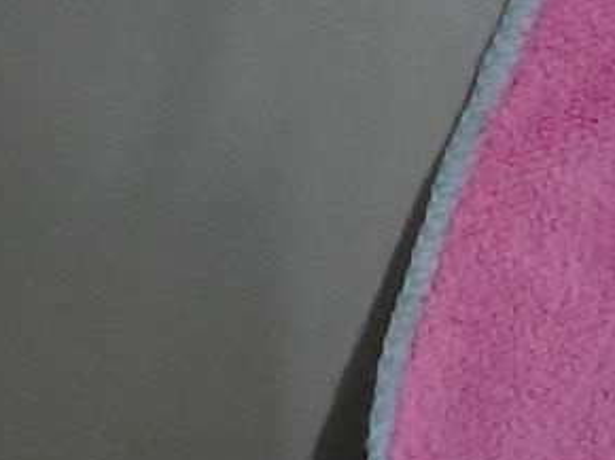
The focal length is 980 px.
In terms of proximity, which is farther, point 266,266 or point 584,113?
point 584,113

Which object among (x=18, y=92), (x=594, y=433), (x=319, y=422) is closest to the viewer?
(x=18, y=92)

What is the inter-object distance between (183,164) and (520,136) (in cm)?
6.7

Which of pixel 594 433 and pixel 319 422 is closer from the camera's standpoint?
pixel 319 422

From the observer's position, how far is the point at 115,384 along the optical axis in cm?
16.3

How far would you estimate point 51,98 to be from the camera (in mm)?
157

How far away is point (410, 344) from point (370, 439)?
18 mm

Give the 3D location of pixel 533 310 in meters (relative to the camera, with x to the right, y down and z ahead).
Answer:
(0.044, 0.016, 0.191)

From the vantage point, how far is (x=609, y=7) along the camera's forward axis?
0.20 m

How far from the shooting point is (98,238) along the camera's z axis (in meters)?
0.16

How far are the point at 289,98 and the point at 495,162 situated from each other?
43 millimetres

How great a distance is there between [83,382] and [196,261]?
2.6 centimetres

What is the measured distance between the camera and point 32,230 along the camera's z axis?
0.16m

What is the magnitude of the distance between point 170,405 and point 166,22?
0.210 ft

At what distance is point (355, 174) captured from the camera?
178mm

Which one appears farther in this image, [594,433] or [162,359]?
[594,433]

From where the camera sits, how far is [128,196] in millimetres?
162

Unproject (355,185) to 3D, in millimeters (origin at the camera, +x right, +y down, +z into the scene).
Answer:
(9, -8, 178)

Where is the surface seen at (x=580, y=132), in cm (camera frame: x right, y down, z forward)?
(5.4, -1.9, 19.4)

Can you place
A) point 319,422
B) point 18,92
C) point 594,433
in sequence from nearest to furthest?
1. point 18,92
2. point 319,422
3. point 594,433

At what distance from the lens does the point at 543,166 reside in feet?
0.63

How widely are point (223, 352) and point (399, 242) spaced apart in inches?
1.52

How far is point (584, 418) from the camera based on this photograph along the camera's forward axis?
0.20 metres
